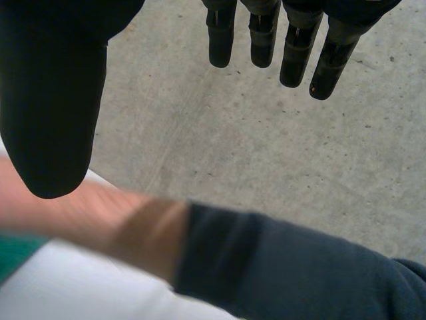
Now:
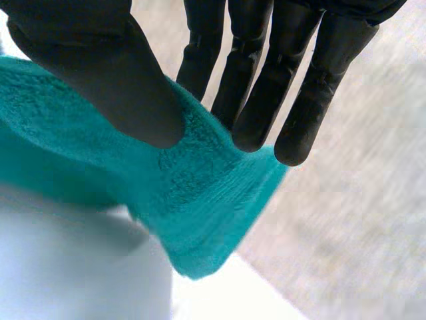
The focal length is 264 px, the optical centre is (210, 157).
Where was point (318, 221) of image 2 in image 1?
[290, 208]
